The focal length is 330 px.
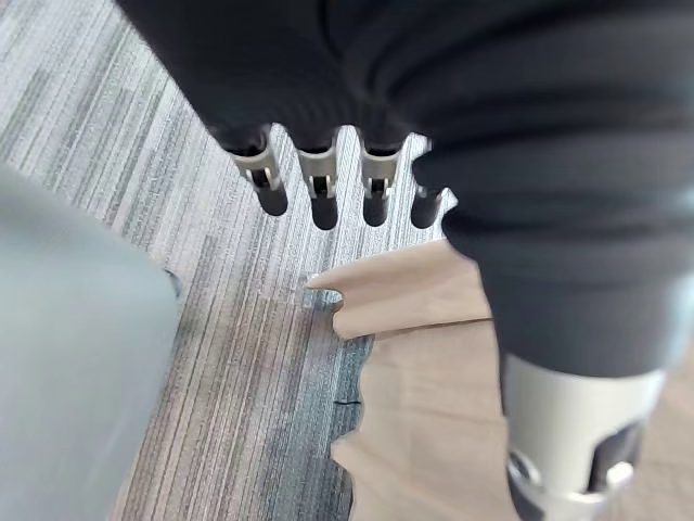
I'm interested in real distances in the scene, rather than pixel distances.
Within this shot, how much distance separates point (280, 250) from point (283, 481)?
0.385 m

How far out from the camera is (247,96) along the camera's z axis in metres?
0.072

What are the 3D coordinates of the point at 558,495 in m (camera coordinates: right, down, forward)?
(0.038, 0.042, 0.061)

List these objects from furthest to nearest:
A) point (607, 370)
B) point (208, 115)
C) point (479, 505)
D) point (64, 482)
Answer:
point (479, 505) > point (64, 482) > point (208, 115) > point (607, 370)

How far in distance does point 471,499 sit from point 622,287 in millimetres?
269

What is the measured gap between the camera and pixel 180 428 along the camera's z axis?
1.585 ft

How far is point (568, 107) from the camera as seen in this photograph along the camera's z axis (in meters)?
0.038

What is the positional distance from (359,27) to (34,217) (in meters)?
0.194

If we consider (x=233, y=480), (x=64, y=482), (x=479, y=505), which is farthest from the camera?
(x=233, y=480)

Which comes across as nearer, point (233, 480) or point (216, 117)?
point (216, 117)

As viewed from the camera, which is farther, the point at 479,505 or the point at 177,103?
the point at 177,103

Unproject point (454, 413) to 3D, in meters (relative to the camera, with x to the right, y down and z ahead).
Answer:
(0.086, 0.122, 0.281)

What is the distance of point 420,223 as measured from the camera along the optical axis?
0.157 metres

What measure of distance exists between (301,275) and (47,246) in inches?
17.89

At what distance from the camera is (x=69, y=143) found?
491 millimetres

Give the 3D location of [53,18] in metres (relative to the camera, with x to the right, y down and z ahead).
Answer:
(-0.484, -0.405, 0.508)

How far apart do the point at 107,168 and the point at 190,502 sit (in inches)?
20.25

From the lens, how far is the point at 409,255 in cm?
38.7

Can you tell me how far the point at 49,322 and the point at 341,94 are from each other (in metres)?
0.172

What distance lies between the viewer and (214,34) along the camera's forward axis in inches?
2.17

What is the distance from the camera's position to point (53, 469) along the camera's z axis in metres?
0.149

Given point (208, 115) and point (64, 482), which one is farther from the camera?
point (64, 482)

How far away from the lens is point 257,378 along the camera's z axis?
1.776ft
